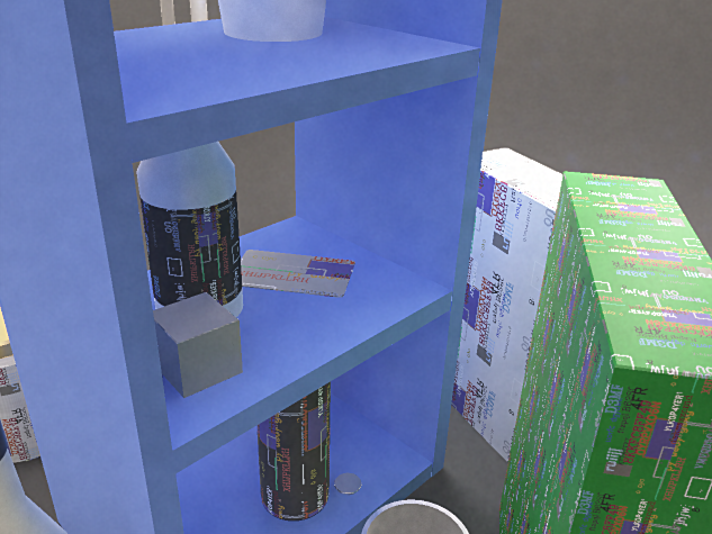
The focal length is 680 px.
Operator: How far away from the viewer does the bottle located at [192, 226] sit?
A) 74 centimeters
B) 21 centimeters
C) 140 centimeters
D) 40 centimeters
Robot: D) 40 centimeters
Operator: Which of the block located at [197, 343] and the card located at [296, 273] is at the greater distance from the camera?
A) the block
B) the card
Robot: B) the card
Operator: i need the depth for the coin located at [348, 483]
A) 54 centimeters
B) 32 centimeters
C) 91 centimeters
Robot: A) 54 centimeters
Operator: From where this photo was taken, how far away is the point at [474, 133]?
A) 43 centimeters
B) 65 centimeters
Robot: A) 43 centimeters
